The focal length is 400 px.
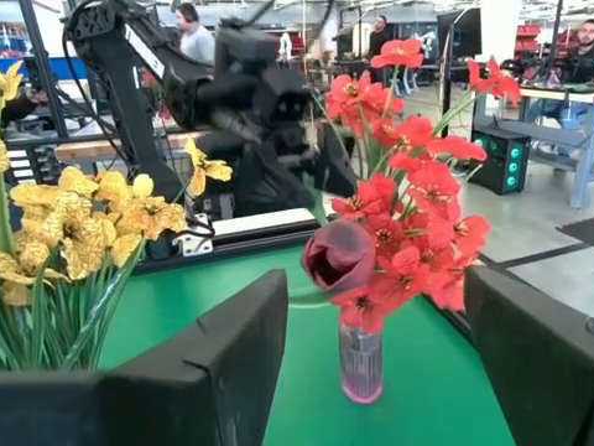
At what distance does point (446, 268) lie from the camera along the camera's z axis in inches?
8.39

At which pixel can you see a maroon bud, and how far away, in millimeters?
[337,255], 192 millimeters

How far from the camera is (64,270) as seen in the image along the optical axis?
0.718 ft

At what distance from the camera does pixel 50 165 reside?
1.864 meters

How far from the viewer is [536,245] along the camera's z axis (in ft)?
7.683

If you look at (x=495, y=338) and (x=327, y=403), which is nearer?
(x=495, y=338)

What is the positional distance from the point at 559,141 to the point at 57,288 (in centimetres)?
342.4

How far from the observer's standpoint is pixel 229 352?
0.215 feet

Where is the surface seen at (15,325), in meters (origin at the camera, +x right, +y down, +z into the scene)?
(-0.138, 0.050, 0.209)

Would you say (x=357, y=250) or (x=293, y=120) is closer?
(x=357, y=250)

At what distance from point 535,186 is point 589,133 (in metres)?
0.701

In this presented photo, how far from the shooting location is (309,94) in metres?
0.409

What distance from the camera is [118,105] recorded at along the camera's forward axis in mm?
623

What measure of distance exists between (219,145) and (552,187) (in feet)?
11.774

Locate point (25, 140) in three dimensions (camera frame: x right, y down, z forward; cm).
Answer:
(-117.1, -35.7, 183.1)

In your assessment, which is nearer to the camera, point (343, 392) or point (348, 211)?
point (348, 211)

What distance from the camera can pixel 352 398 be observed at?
1.331 feet

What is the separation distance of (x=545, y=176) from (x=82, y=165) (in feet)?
11.721
